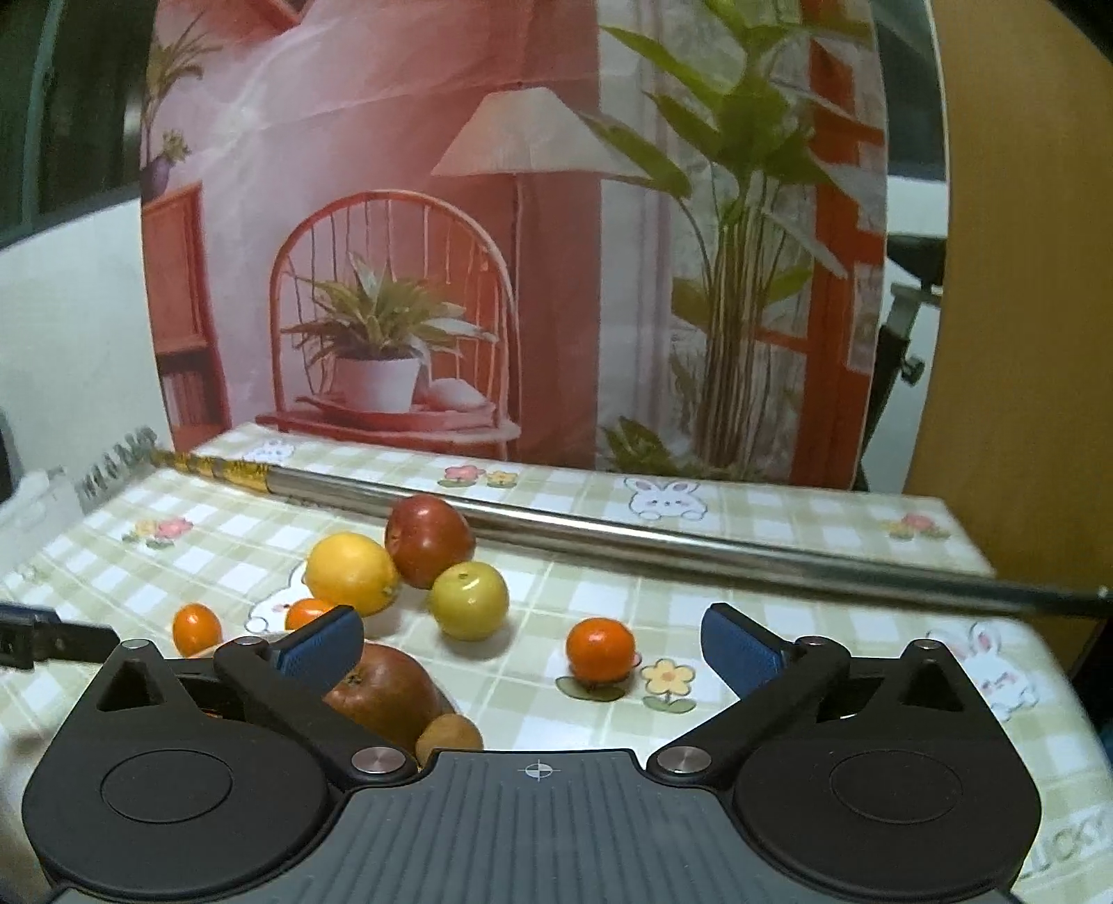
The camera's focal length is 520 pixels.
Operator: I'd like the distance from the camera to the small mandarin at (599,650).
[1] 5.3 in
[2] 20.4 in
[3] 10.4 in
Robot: [3]
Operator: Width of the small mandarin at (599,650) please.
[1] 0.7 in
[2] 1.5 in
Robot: [2]
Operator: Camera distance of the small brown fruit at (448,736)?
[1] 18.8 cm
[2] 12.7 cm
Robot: [1]
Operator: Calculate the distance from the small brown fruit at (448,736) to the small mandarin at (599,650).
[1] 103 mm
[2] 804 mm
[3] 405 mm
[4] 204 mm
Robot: [1]
